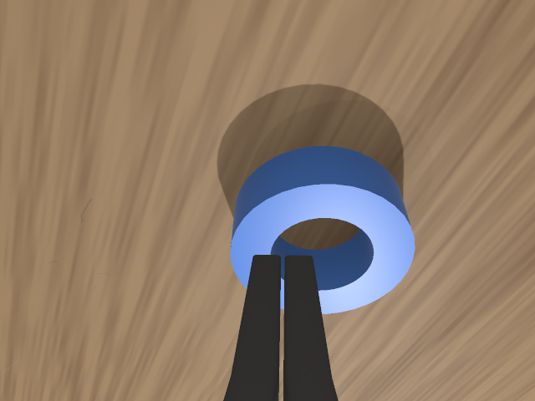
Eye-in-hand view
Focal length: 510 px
L/R offset to the surface at (460, 12) from the tips in centimetres? Return JSON. Count left as positive. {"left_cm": -4.4}
How much farther forward along the approach axis is the roll of tape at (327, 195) than the fingertips in centimetres? Return JSON. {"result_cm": 4.4}
Please tell me the depth of the surface at (201, 286) as seen from the camera. In centimetres, please. Return JSON. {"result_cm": 19.6}
